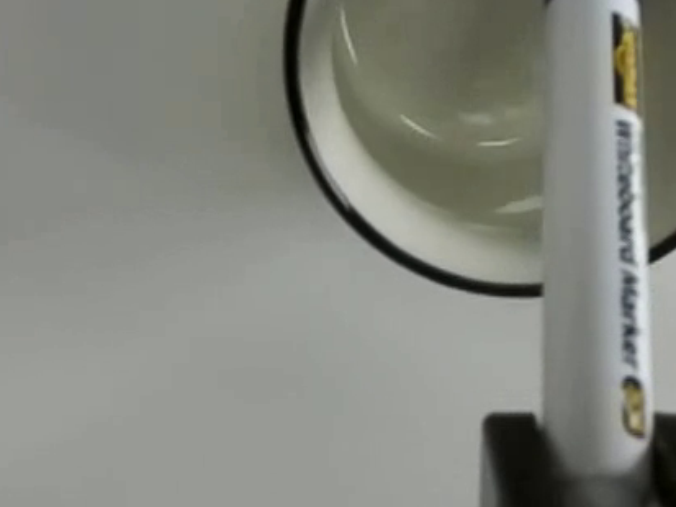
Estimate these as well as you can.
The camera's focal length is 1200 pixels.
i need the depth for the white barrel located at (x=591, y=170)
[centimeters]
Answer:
Approx. 17.7 cm
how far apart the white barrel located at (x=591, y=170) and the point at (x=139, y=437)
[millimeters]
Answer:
Approx. 213 mm
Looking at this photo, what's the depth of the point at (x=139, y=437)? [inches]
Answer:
Approx. 14.0 in
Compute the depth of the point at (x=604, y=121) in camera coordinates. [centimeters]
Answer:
Approx. 18.0 cm
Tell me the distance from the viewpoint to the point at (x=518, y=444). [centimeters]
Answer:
Approx. 15.5 cm
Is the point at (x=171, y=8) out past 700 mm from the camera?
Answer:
No
